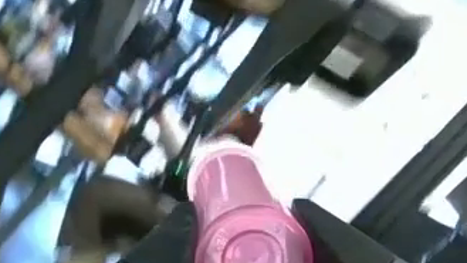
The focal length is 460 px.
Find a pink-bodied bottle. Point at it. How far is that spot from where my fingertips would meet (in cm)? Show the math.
Where the fingertips would meet: at (241, 224), depth ≈ 11.0 cm
Pink-bodied bottle: at (253, 255), depth ≈ 8.4 cm
Forward = object depth − fingertip depth = 8.4 − 11.0 = -2.6 cm
Right of the fingertips ≈ 0.0 cm
Down from the fingertips ≈ 0.1 cm
Distance = √(forward² + right² + down²) = √((-2.6)² + 0.0² + 0.1²) = 2.6 cm
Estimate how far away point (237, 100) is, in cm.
17.6
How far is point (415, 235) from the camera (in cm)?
282.3
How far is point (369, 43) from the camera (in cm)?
21.2
